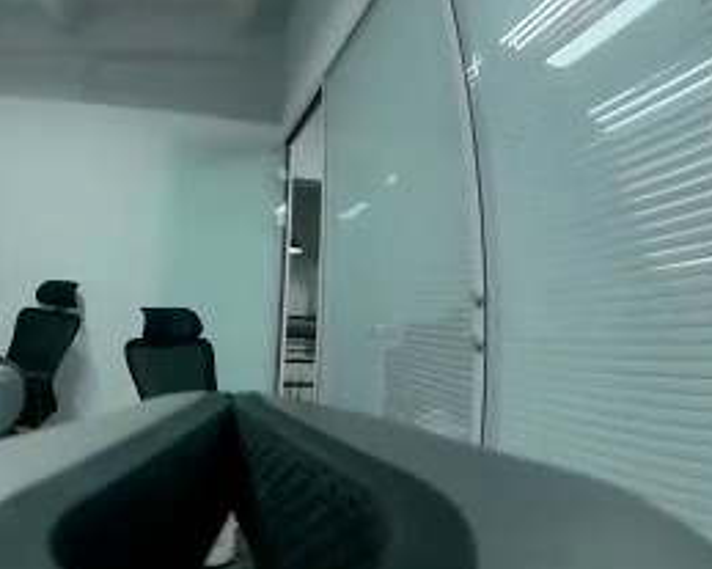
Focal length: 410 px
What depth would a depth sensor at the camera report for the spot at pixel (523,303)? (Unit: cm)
Around 89.2 centimeters
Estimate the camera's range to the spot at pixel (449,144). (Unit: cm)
Around 111.7 centimeters
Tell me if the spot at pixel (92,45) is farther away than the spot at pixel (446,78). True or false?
True
